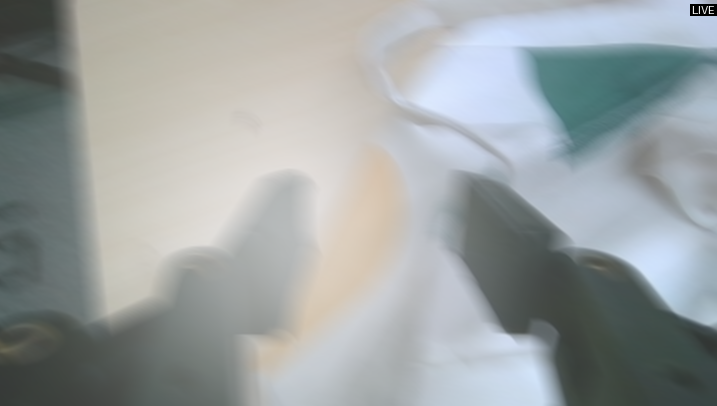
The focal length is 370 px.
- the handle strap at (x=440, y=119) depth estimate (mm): 145
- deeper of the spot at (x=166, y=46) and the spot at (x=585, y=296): spot at (x=166, y=46)
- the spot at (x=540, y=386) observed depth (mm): 166
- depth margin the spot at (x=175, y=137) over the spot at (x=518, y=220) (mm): 171
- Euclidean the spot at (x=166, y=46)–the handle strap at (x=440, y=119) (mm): 254
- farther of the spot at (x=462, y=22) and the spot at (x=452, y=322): spot at (x=462, y=22)
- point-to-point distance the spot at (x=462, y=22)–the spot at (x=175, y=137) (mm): 236
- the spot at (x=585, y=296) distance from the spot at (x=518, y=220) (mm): 22
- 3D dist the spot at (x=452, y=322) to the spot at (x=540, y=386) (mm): 47
